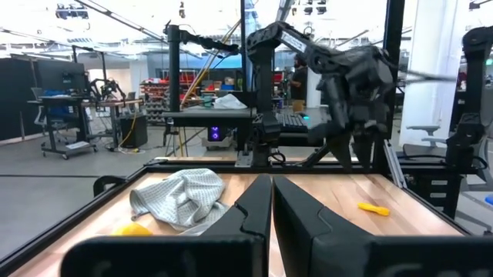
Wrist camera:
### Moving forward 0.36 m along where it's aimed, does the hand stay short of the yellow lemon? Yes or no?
No

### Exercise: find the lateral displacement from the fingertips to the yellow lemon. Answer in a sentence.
Measured left/right from the fingertips, the yellow lemon sits 0.206 m to the left.

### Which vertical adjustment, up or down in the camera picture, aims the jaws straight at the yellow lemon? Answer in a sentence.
As shown by the wrist cam, the gripper reaches the yellow lemon in aim by moving down.

